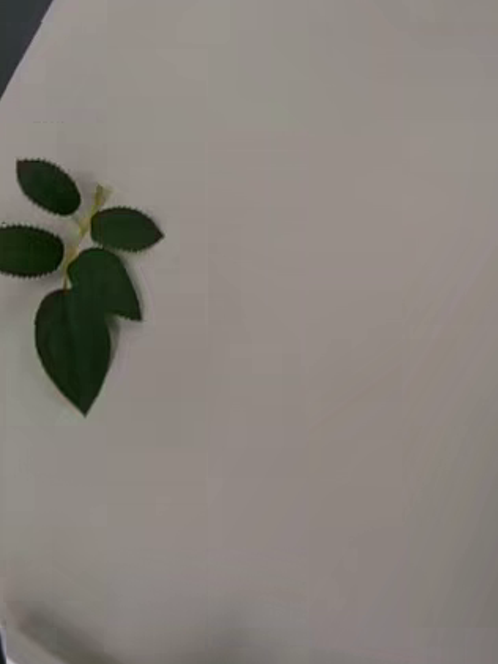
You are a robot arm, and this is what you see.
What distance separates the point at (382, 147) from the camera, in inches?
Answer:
14.4 in
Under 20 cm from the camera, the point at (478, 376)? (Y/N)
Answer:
N
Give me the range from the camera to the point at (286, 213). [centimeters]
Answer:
37.2 cm
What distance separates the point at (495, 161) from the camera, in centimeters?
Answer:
35.0 cm
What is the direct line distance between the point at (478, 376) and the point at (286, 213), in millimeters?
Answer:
146 mm
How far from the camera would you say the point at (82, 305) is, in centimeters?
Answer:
37.7 cm
